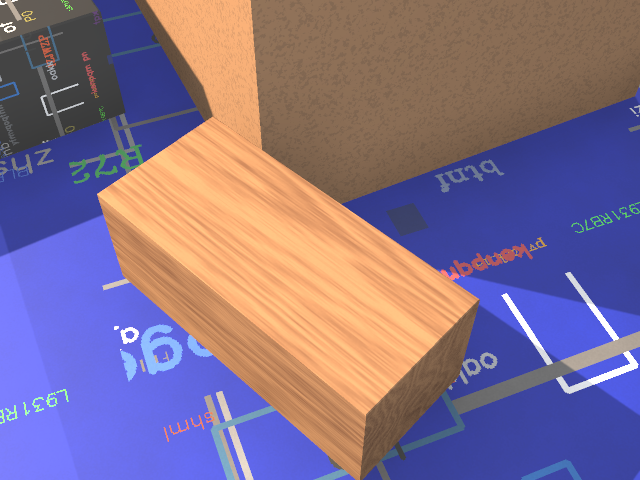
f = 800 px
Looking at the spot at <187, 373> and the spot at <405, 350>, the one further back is the spot at <187, 373>.
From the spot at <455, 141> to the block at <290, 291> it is 13.4 centimeters.
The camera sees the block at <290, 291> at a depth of 26.3 centimeters.
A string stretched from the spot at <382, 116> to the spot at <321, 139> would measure 2.8 centimeters.
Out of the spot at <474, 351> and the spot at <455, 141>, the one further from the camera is the spot at <455, 141>.
